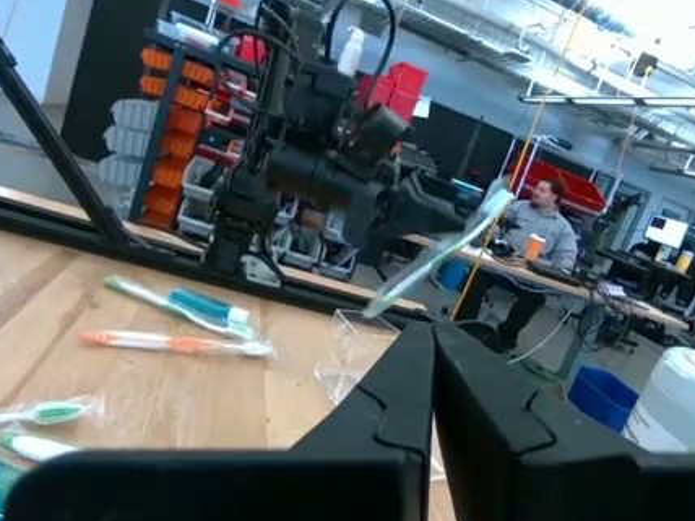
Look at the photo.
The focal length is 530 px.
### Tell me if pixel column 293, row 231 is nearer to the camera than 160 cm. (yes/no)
no

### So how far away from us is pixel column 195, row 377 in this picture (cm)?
50

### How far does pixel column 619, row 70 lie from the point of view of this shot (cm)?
458

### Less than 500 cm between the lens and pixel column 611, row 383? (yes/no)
yes

